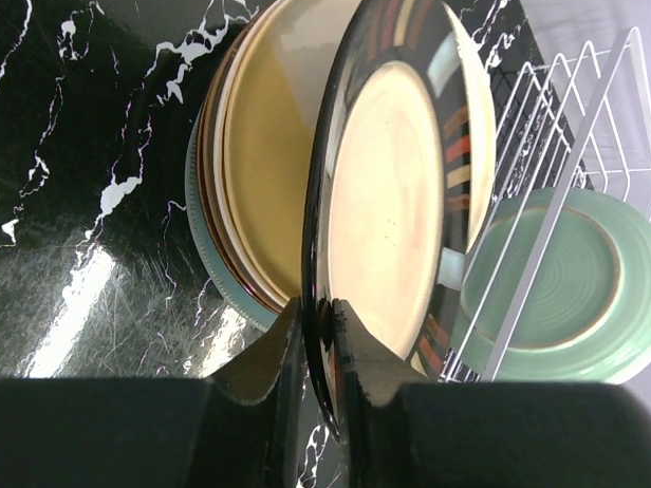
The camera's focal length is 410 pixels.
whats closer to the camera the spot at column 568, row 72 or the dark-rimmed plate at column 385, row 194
The dark-rimmed plate at column 385, row 194.

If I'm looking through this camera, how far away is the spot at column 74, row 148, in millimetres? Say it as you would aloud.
Two hundred seventeen millimetres.

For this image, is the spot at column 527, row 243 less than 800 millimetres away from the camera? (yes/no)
Yes.

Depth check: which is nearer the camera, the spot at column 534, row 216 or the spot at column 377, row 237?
The spot at column 377, row 237.

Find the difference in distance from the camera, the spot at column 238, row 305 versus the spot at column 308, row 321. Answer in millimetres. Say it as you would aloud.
One hundred twenty-eight millimetres.

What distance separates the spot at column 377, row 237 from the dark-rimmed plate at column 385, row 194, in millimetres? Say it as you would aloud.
Twenty-four millimetres.

